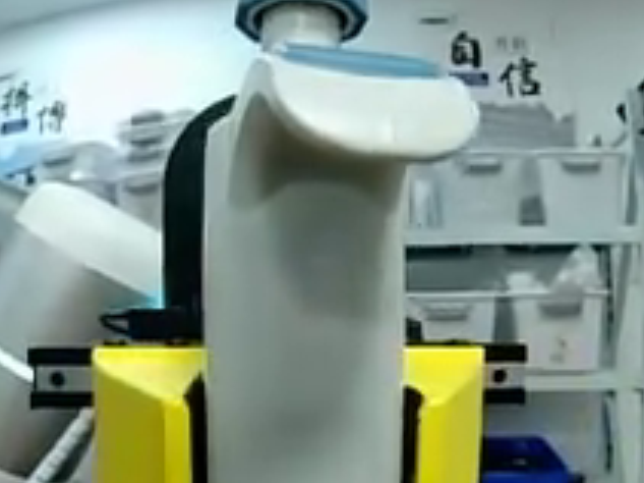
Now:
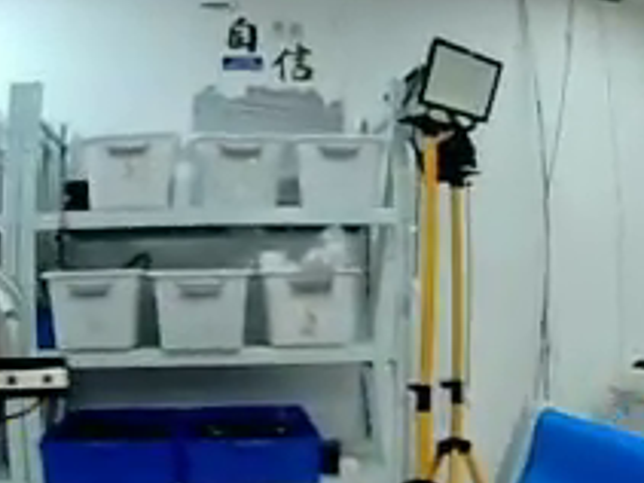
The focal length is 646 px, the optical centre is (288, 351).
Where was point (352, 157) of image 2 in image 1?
[594, 172]
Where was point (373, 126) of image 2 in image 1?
[609, 140]
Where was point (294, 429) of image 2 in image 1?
[537, 461]
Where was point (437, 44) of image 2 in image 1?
out of view
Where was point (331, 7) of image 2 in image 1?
[546, 19]
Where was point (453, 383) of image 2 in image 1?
out of view
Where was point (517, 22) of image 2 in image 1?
out of view
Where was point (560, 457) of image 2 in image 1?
out of view
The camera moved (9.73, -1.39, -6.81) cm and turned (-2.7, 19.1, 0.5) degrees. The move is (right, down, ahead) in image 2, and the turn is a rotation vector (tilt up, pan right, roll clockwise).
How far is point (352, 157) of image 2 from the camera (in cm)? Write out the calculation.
In image 1: (594, 172)
Lens distortion: too large to triangulate
Estimated depth ≈ 192.6 cm
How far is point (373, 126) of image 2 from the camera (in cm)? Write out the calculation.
In image 1: (609, 140)
Lens distortion: too large to triangulate
Estimated depth ≈ 246.7 cm
